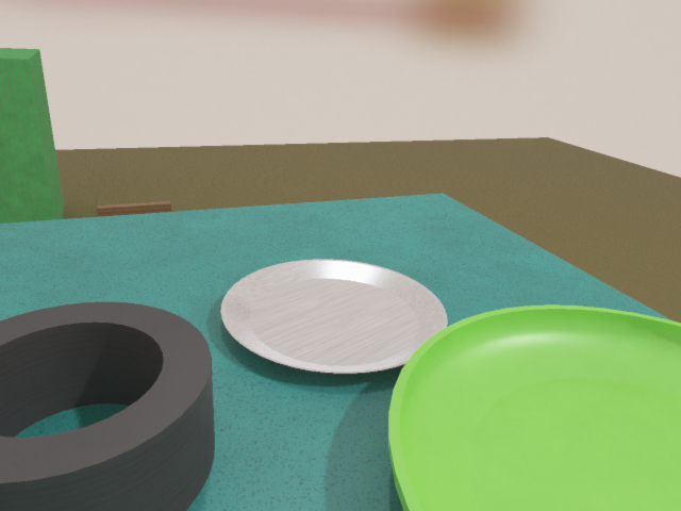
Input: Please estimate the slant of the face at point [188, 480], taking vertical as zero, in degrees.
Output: 0
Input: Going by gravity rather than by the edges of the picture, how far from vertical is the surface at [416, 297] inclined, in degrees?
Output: 64
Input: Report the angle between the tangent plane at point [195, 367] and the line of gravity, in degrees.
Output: 90
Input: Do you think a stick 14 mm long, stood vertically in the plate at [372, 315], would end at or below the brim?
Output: no
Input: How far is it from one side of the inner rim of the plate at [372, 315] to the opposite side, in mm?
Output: 147
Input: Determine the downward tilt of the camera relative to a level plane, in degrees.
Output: 24
